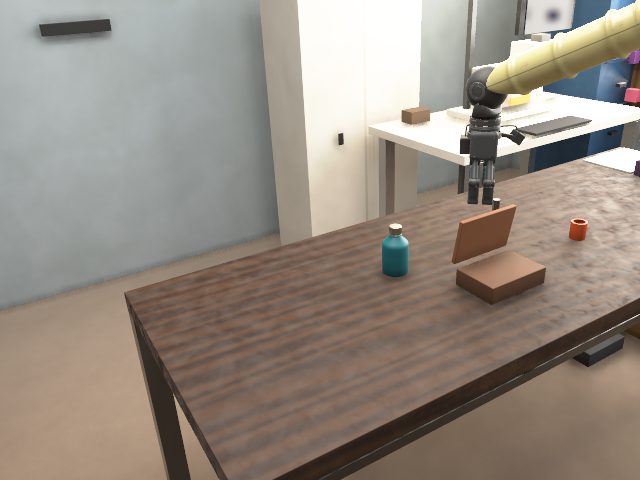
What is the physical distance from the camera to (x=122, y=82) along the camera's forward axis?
2.76 metres

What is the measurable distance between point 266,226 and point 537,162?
71.39 inches

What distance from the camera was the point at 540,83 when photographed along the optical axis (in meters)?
1.05

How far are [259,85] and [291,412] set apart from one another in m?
2.44

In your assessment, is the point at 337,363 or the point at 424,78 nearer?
the point at 337,363

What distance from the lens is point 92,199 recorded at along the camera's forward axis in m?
2.88

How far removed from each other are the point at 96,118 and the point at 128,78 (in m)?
0.25

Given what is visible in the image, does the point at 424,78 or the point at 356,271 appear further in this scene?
the point at 424,78

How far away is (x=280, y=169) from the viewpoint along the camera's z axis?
3075 millimetres

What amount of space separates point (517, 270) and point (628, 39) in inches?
23.46

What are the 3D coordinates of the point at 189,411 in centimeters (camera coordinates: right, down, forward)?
(-24.1, 31.6, 103.4)

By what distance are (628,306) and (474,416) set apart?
0.88 m

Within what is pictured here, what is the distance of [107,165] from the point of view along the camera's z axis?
2.86 metres

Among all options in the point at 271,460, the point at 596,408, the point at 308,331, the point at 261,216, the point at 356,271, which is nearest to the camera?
the point at 271,460

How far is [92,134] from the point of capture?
277.6 cm

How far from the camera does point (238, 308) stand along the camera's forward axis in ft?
4.42

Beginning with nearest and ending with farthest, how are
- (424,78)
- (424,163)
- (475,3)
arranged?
(475,3)
(424,78)
(424,163)

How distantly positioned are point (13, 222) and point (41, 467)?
4.324 ft

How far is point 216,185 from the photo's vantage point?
3.21 m

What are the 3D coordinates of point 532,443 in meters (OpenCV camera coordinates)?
(0.712, 0.682, 1.879)

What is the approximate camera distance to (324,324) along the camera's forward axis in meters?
1.27

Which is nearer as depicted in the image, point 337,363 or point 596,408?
point 337,363

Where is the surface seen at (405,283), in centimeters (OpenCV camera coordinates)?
(21.6, 11.0, 141.5)
